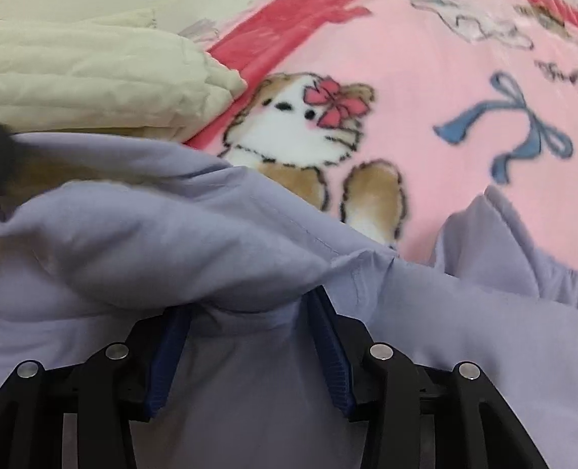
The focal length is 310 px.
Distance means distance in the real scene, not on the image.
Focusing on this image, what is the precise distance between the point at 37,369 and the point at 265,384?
8.3cm

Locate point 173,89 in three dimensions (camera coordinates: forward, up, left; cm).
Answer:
(19.7, 10.6, 8.2)

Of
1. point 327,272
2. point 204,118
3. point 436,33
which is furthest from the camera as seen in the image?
point 436,33

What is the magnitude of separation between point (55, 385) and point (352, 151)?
23.6 cm

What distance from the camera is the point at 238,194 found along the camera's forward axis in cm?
12.5

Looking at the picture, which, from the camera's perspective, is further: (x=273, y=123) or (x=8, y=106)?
(x=273, y=123)

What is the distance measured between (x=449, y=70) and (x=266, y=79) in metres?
0.215

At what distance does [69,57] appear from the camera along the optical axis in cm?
15.1

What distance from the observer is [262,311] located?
0.119 meters

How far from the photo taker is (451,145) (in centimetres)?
23.1

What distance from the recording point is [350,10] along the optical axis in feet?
1.295

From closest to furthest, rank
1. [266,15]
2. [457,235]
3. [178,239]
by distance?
[178,239], [457,235], [266,15]

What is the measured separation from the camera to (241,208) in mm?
123

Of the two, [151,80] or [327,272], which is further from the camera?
[151,80]

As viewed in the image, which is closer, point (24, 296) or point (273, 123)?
point (24, 296)

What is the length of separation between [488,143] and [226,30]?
0.382m

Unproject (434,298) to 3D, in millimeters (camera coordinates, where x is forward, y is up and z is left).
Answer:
(112, -26, -58)

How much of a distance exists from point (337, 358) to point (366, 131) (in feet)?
0.698

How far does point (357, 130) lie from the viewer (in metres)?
0.249

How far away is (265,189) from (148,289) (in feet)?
0.211

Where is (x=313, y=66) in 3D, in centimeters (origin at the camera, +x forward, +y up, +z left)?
(30.3, 18.2, -3.1)

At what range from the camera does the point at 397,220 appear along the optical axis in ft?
0.665

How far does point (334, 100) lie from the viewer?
270 mm
